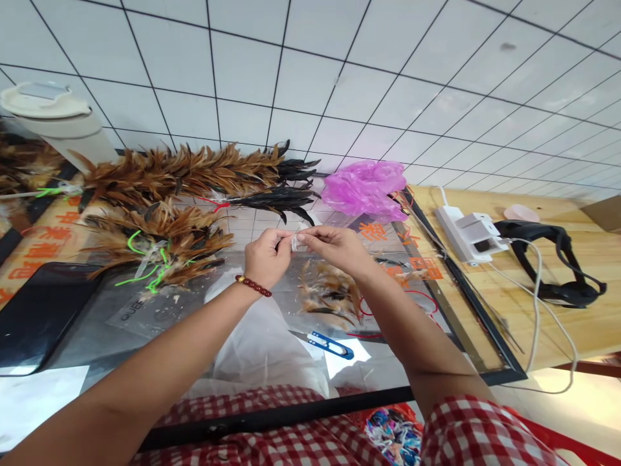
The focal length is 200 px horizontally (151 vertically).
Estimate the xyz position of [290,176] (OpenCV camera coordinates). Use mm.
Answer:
(-49, -175, 478)

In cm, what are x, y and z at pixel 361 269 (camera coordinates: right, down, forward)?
(6.4, 6.2, 26.8)

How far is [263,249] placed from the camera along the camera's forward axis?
0.891 feet

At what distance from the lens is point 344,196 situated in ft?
1.523

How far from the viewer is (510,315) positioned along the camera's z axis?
478 mm

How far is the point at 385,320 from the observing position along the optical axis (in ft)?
0.948

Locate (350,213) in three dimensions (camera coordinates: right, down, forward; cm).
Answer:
(8.7, -5.9, 47.5)

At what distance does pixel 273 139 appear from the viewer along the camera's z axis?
0.449 meters

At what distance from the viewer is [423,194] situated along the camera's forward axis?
0.702 m

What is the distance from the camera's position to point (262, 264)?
10.68 inches

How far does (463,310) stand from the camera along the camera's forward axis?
0.429 metres

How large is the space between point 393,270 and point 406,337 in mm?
180

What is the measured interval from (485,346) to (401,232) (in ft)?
1.051

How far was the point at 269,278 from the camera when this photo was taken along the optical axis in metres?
0.277

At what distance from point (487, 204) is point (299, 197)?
2.345ft
